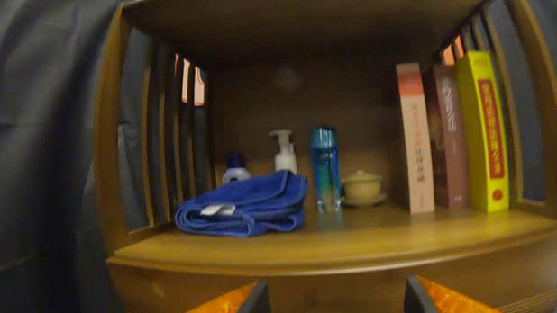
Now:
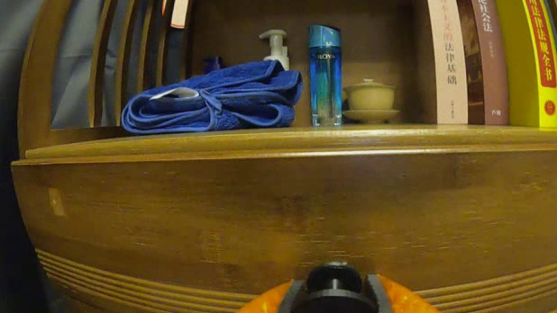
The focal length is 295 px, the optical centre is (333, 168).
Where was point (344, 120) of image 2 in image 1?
[343, 206]
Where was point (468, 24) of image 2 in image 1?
[435, 124]
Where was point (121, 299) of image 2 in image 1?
out of view
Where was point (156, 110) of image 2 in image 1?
[204, 218]
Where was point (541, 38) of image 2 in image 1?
[492, 137]
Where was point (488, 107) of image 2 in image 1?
[451, 195]
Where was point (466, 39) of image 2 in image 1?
[434, 138]
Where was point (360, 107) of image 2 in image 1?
[354, 197]
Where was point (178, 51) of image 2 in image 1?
[202, 139]
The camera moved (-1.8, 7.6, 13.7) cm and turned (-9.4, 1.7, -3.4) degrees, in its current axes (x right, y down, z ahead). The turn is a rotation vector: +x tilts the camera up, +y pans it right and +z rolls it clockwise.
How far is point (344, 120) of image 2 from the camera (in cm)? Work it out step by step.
Match in image 1: (343, 206)
Lens distortion: too large to triangulate
Estimated depth ≈ 47.6 cm
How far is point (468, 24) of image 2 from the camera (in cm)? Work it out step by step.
Match in image 1: (435, 124)
Lens distortion: too large to triangulate
Estimated depth ≈ 34.0 cm
